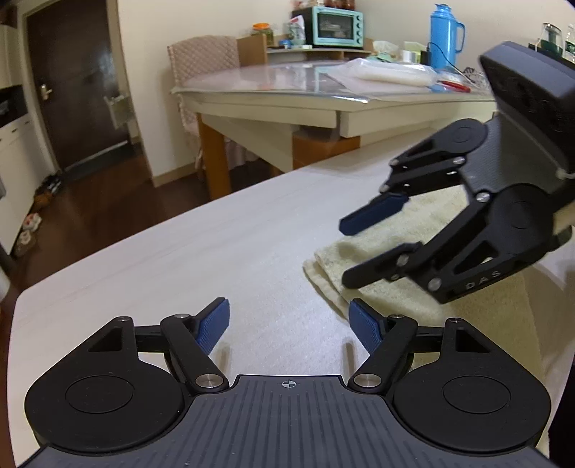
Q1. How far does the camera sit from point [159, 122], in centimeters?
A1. 144.0

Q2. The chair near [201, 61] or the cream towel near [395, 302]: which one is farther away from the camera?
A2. chair

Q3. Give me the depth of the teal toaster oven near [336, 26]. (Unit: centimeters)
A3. 138.0

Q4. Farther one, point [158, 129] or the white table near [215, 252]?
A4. point [158, 129]

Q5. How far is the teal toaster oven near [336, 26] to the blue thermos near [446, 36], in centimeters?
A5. 94.1

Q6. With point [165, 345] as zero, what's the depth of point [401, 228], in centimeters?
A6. 16.3

